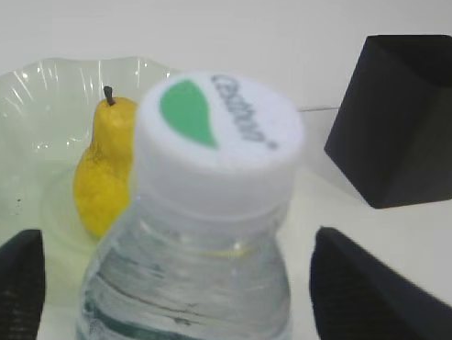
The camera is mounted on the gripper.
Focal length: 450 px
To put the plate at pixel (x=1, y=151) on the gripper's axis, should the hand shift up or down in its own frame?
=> down
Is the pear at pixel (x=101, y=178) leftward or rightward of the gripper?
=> left
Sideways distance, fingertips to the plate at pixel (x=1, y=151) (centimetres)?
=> 11.7 centimetres left
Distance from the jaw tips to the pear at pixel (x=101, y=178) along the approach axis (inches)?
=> 5.0 inches
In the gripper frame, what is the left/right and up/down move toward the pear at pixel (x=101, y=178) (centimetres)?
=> 4.2 centimetres left, then 3.8 centimetres down
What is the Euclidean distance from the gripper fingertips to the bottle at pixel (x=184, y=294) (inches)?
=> 1.1 inches
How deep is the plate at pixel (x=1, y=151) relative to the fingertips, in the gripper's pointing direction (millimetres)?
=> 181 millimetres
